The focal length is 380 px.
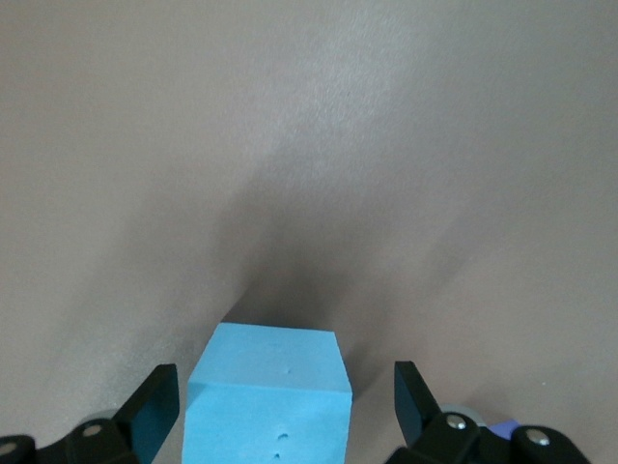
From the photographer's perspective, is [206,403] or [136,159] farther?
[136,159]

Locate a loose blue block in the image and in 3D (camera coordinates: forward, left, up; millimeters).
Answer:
(271, 388), at (134, 14, -55)

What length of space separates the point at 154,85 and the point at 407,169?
0.128m

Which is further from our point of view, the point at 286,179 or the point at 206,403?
the point at 286,179

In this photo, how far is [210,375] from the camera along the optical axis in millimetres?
137

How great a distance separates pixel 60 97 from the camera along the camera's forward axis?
17.5 centimetres

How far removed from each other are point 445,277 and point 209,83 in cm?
15.3

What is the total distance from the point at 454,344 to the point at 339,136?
12.5 cm

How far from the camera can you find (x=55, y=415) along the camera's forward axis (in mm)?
196

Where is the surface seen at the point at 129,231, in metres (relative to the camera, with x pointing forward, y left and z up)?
(0.185, 0.090, 0.001)

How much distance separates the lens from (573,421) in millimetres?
209

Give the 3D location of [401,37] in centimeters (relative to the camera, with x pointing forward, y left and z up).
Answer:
(17.8, -4.3, 9.4)

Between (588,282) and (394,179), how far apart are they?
0.120 meters

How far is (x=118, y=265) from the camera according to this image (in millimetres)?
187

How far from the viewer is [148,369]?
0.639 feet

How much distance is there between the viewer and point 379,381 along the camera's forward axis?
0.660ft

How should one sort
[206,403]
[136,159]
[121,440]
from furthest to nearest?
[136,159] → [206,403] → [121,440]

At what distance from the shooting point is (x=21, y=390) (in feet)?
0.636
